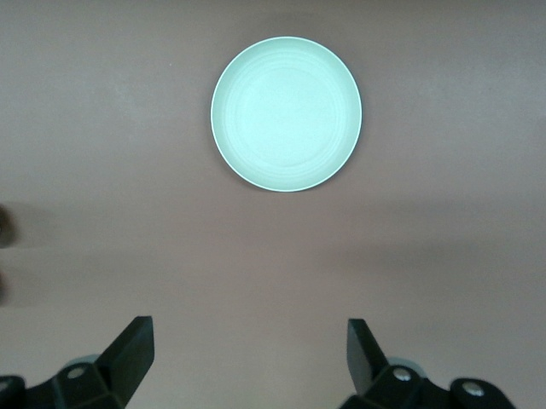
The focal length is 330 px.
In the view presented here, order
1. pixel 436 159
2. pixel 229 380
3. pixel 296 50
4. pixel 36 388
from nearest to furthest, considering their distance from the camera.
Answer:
1. pixel 36 388
2. pixel 296 50
3. pixel 436 159
4. pixel 229 380

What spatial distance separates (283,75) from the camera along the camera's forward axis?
50.0 centimetres

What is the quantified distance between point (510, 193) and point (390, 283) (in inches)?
9.59

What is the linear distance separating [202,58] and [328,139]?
0.756 ft

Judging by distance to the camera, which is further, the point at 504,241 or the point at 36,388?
the point at 504,241

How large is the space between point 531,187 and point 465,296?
21.0 cm

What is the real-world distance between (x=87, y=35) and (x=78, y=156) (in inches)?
7.34

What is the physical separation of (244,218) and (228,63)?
0.245 meters

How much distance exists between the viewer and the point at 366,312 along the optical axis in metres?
0.581

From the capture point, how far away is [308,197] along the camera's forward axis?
542mm

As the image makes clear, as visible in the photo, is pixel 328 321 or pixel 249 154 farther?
pixel 328 321

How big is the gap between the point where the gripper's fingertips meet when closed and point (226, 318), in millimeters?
455

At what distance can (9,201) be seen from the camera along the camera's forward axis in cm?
55.4

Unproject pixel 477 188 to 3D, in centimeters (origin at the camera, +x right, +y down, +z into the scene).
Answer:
(32.9, -2.8, 53.3)

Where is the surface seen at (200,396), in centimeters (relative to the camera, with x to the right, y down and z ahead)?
(-14.3, 36.5, 62.5)

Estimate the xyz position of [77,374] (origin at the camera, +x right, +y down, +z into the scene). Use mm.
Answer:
(-62, 53, 103)

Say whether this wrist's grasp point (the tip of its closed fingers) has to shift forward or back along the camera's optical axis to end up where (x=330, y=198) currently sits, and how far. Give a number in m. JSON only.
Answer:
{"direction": "forward", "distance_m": 0.378}

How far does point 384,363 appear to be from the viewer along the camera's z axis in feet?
0.375

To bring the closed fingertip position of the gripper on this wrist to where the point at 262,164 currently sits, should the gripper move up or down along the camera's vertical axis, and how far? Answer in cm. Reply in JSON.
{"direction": "up", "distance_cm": 12.5}

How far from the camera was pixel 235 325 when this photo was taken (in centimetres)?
59.2

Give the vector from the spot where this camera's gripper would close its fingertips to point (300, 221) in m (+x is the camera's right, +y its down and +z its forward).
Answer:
(0.053, -0.033, 0.387)

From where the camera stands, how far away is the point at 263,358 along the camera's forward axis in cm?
60.4

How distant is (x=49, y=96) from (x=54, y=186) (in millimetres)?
144

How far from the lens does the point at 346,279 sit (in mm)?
569

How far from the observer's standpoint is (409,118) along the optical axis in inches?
20.22

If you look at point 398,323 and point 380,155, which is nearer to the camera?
point 380,155

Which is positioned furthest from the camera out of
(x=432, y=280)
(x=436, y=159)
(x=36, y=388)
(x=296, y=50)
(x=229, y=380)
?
(x=229, y=380)
